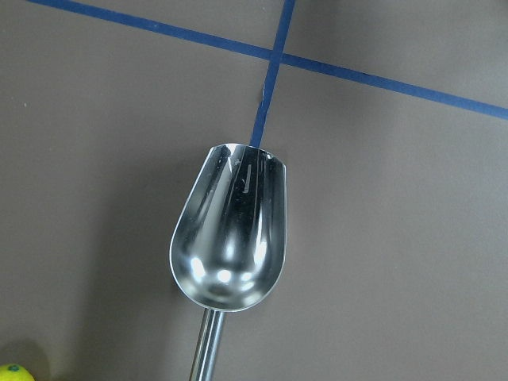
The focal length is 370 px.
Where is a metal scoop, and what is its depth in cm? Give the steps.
Position in the image: (228, 242)
Opposite edges: (170, 262), (282, 262)
Apparent size = 282 - 170 = 112 px
Physical size ≈ 9.7 cm
Depth = focal length * physical size / apparent size = 370 * 9.7 / 112 = 32.0 cm
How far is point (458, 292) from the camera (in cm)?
35.6
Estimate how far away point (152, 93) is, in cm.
34.8
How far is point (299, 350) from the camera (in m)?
0.352
